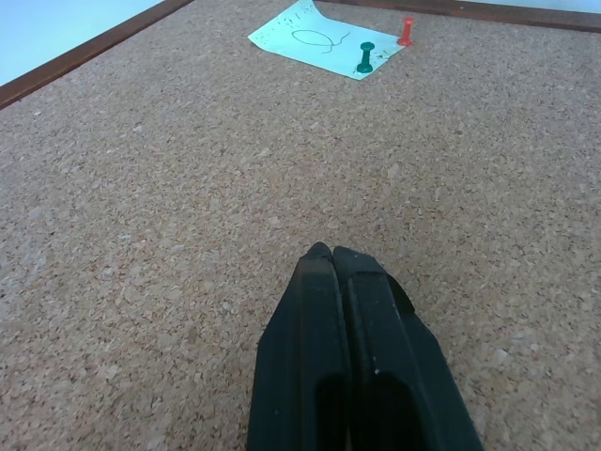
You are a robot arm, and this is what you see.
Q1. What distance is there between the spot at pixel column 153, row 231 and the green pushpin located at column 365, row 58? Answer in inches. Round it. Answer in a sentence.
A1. The spot at pixel column 153, row 231 and the green pushpin located at column 365, row 58 sit about 5 inches from each other.

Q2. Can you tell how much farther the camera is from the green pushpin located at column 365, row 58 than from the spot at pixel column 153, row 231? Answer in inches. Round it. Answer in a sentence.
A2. From the camera, the green pushpin located at column 365, row 58 is more distant than the spot at pixel column 153, row 231 by 2 inches.

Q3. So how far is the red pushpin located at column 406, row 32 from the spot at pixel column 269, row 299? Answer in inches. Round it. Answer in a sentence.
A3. Measured in 3D, the distance from the red pushpin located at column 406, row 32 to the spot at pixel column 269, row 299 is 7 inches.

